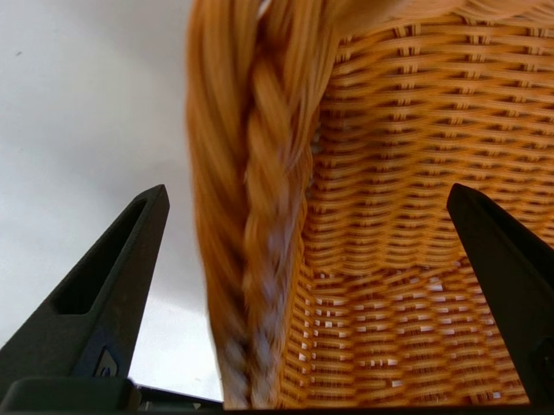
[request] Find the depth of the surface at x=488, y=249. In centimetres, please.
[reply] about 9.8 centimetres
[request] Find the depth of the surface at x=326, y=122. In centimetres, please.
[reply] about 14.9 centimetres
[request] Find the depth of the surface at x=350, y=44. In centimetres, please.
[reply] about 13.1 centimetres
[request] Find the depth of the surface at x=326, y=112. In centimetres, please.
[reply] about 14.6 centimetres
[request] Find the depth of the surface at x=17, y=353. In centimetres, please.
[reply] about 6.6 centimetres
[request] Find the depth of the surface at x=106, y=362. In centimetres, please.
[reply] about 7.6 centimetres
